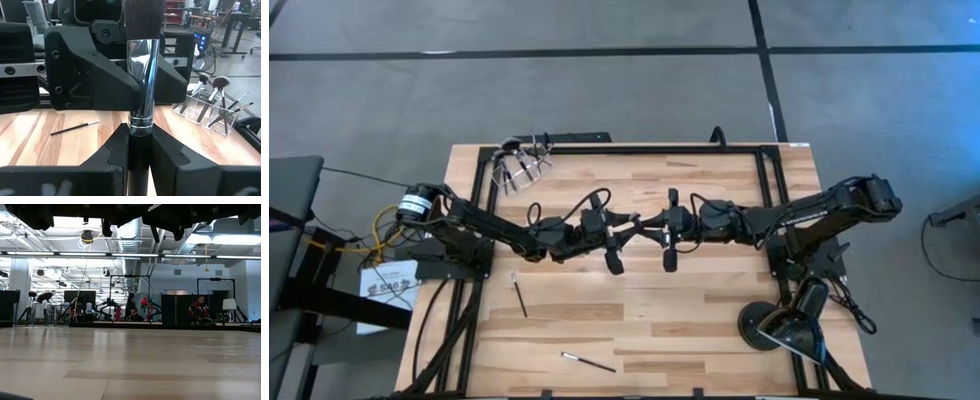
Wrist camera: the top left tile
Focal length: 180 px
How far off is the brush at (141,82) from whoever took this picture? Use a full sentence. Relative to the camera, the brush at (141,82) sits at a depth of 8.3 cm.
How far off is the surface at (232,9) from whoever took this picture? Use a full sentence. Relative to the camera, the surface at (232,9) sits at a depth of 417.8 cm.
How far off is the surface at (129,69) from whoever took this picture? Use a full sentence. Relative to the camera, the surface at (129,69) sits at a depth of 8.4 cm.
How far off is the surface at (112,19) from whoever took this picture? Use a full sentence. Relative to the camera, the surface at (112,19) sits at a depth of 15.8 cm.
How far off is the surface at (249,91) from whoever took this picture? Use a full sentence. Relative to the camera, the surface at (249,91) sits at a depth of 283.0 cm.
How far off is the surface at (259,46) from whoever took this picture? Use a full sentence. Relative to the camera, the surface at (259,46) sits at a depth of 471.6 cm.
